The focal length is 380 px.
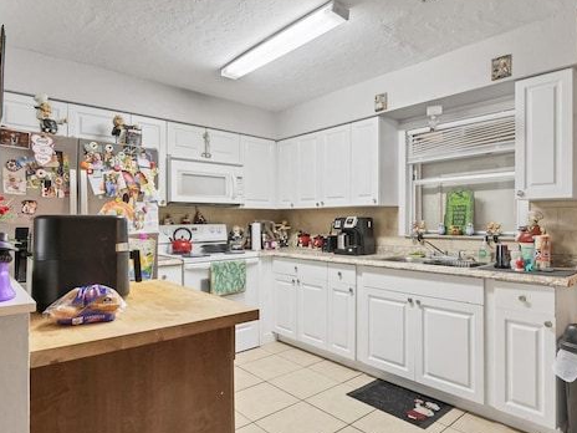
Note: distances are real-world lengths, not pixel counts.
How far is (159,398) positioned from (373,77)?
2.95m

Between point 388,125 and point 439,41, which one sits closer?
point 439,41

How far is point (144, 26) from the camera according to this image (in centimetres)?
239

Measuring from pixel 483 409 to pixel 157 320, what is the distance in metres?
2.22

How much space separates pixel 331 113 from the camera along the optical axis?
12.0 feet

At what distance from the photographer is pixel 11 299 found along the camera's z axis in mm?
795

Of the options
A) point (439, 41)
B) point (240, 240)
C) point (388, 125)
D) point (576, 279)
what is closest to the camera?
point (576, 279)

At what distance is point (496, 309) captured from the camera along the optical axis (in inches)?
88.0

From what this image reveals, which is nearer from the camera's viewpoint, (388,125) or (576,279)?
(576,279)

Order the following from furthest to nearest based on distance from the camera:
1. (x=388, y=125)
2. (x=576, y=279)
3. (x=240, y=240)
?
(x=240, y=240) > (x=388, y=125) > (x=576, y=279)

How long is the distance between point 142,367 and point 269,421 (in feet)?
5.01

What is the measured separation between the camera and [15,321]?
771mm

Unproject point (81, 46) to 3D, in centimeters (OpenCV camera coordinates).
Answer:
(-146, -120, 267)

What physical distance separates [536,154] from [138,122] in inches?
119

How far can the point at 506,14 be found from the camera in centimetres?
219

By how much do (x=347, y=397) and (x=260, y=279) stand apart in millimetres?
1445

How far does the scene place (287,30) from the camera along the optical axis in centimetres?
233

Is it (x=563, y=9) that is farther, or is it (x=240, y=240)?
(x=240, y=240)

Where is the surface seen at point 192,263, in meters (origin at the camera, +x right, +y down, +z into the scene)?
(-0.82, 0.39, 3.25)

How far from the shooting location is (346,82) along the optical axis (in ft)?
11.1

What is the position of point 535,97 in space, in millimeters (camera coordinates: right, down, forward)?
(1540, -743, 2325)

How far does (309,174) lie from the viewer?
3898mm

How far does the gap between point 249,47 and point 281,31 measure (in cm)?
37
